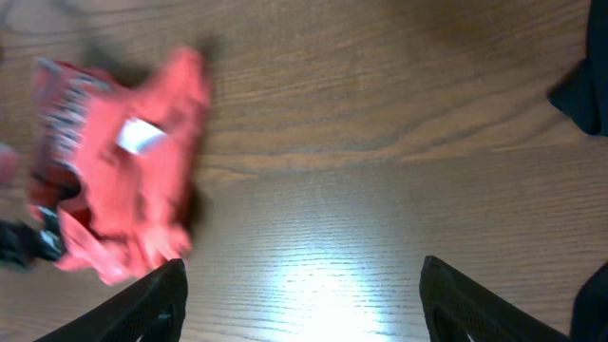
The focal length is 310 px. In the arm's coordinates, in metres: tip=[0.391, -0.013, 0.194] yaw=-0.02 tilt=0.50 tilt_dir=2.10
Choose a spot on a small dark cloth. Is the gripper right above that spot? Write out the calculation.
Small dark cloth: at (579, 96)
Where the gripper would land: (361, 205)
Gap right in the image ≈ 0.166 m
Gap up in the image ≈ 0.091 m
Image right, in the arm's axes = (cos(yaw), sin(yaw)) = (cos(-0.02), sin(-0.02)) = (1.000, -0.020)
Image up, in the arm's axes = (-sin(yaw), cos(yaw)) = (0.020, 1.000)
Move = gap right × image right + gap up × image up = 0.166 × (1.000, -0.020) + 0.091 × (0.020, 1.000) = (0.168, 0.088) m
New position = tip + move = (0.391, -0.013) + (0.168, 0.088) = (0.559, 0.075) m
Distance to move = √(0.168² + 0.088²) = 0.190 m
Lined up (within 0.02 m)? 0.190 ≥ 0.02, so no
